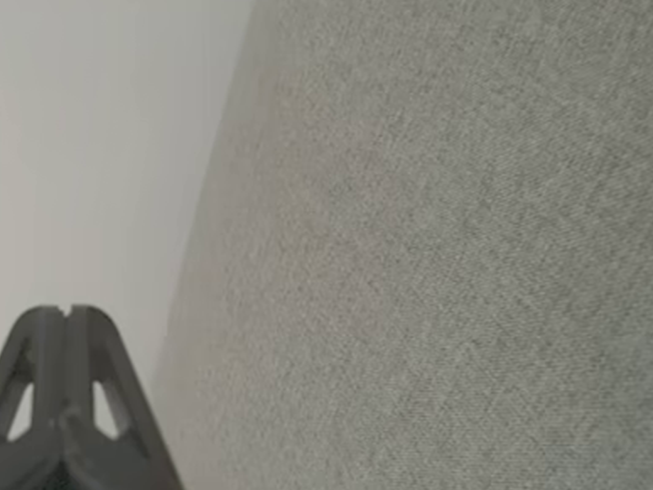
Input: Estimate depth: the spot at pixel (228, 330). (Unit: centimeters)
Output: The spot at pixel (228, 330) sits about 37.3 cm away.
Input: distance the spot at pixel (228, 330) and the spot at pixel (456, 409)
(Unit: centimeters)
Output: I get 16.4 cm.
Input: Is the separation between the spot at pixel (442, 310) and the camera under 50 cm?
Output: yes
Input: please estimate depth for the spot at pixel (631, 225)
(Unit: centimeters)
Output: Looks like 18.6 cm.
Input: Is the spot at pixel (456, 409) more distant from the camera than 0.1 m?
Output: yes
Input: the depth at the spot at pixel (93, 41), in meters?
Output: Around 0.587 m.
